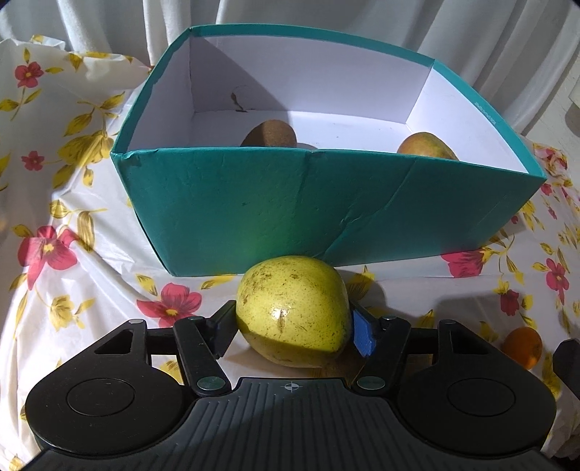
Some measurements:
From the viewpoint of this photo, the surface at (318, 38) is 22 centimeters away.
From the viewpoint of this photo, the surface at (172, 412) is 5 centimeters away.
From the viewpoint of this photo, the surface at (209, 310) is 17 centimeters away.
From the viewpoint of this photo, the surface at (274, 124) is 22 centimeters away.
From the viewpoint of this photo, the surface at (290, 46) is 23 centimeters away.
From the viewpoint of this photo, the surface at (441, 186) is 13 centimeters away.
